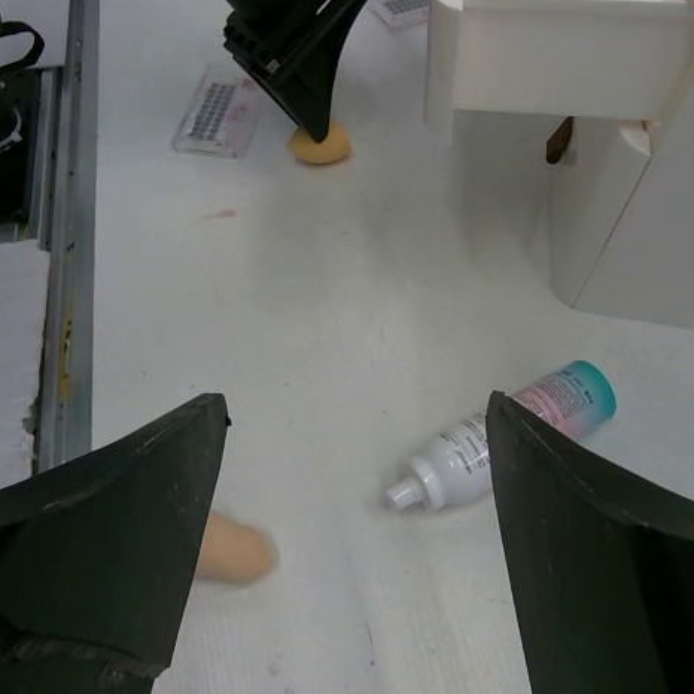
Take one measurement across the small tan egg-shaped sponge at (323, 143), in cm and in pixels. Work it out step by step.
Real size: about 5.1 cm
Edge pixels: (290, 150), (347, 139)
Apparent size = sqrt((347 - 290)^2 + (150 - 139)^2) = 58 px
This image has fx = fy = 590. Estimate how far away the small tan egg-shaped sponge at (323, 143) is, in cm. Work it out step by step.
Depth = focal length * real size / apparent size = 590 * 5.1 / 58 = 51.9 cm
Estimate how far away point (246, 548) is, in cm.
33.1
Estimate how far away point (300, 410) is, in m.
0.403
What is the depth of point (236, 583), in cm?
33.3
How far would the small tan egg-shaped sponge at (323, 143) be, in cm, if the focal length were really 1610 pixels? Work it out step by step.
Depth = focal length * real size / apparent size = 1610 * 5.1 / 58 = 141.6 cm
